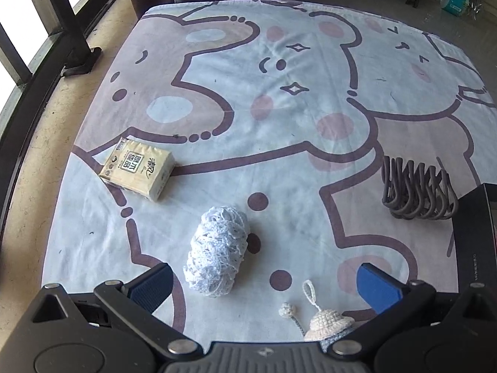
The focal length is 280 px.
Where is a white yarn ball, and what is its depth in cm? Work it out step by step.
Location: (216, 249)
Edges: (199, 293), (234, 207)
Apparent size = sqrt((234 - 199)**2 + (293 - 207)**2) = 93 px
True size ~ 8.4 cm
Distance = focal length * true size / apparent size = 280 * 8.4 / 93 = 25.3 cm
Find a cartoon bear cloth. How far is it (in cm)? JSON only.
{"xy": [284, 77], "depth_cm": 36.0}
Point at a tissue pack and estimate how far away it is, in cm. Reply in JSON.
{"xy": [137, 168], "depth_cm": 27.4}
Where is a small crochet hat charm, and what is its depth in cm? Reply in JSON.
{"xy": [324, 320], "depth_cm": 21.8}
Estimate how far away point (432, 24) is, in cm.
81.8
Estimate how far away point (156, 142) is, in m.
0.316
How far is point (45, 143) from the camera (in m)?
0.378
